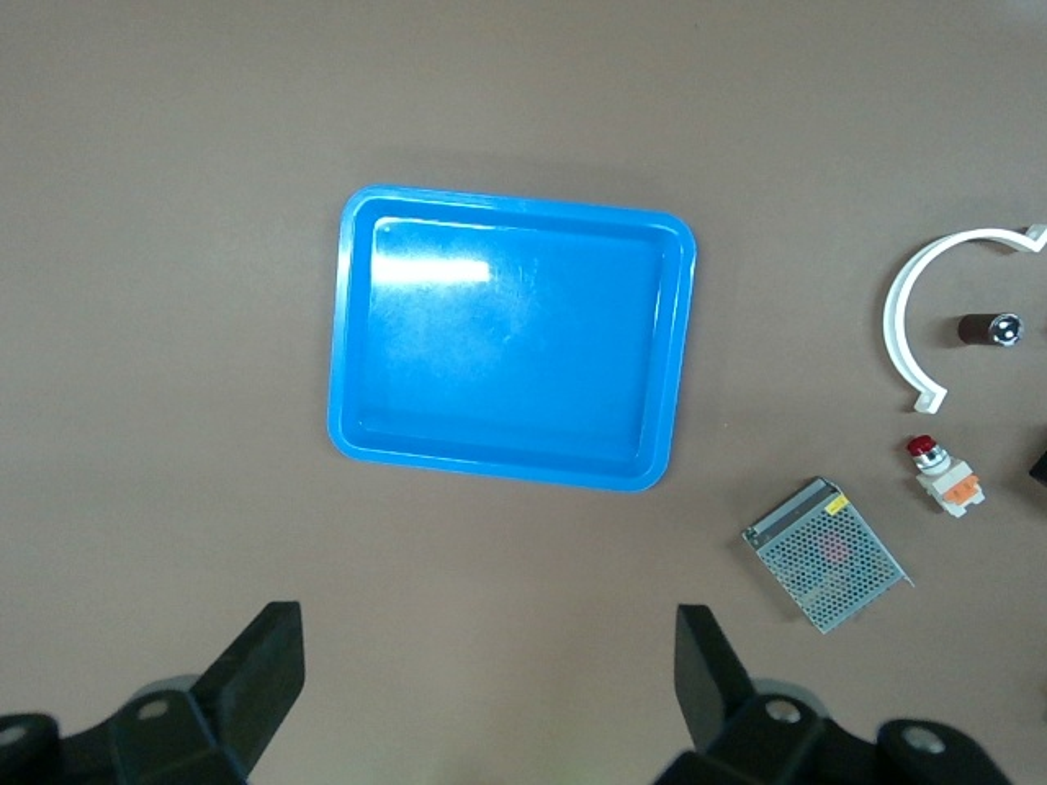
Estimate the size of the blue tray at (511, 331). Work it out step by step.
Actual span ≈ 33.1 cm
Edge pixels: (335, 316), (682, 357)
Apparent span = sqrt((682 - 335)^2 + (357 - 316)^2) = 349 px
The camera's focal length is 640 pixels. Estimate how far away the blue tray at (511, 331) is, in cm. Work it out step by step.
Distance from the camera = focal length * actual span / apparent span = 640 * 33.1 / 349 = 60.7 cm
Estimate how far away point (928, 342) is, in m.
0.613
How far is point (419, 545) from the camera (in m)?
0.659
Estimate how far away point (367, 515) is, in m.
0.658
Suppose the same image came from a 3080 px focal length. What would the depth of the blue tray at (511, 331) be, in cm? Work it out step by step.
Distance from the camera = focal length * actual span / apparent span = 3080 * 33.1 / 349 = 292.1 cm
